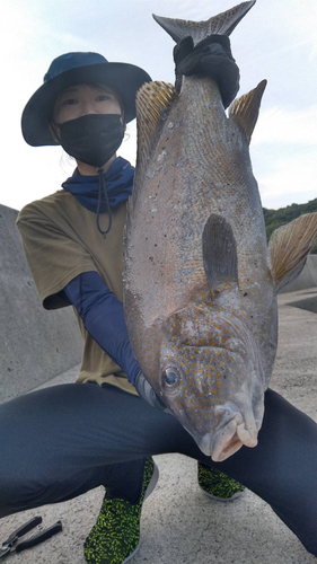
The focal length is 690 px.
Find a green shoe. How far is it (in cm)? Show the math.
Location: (218, 484)
Opposite edges: (199, 473), (239, 495)
Size in pixels = √((239 - 199)² + (495 - 473)²) = 46 px
Real size ≈ 11.6 cm
Distance = focal length · real size / size in pixels = 690 · 11.6 / 46 = 174.0 cm
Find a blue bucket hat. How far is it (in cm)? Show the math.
Location: (77, 76)
Opposite edges: (21, 116), (133, 64)
Size in pixels = √((133 - 21)² + (116 - 64)²) = 123 px
Real size ≈ 30.4 cm
Distance = focal length · real size / size in pixels = 690 · 30.4 / 123 = 170.5 cm
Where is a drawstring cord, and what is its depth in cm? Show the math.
Location: (99, 203)
Opposite edges: (100, 168), (105, 237)
Size in pixels = √((105 - 100)² + (237 - 168)²) = 69 px
Real size ≈ 17.0 cm
Distance = focal length · real size / size in pixels = 690 · 17.0 / 69 = 170.0 cm
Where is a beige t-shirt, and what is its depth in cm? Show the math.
Location: (69, 257)
Opposite edges: (53, 194), (112, 384)
Size in pixels = √((112 - 53)² + (384 - 194)²) = 199 px
Real size ≈ 48.5 cm
Distance = focal length · real size / size in pixels = 690 · 48.5 / 199 = 168.2 cm
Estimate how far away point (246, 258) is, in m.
1.371
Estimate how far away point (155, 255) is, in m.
1.367
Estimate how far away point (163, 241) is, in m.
1.371
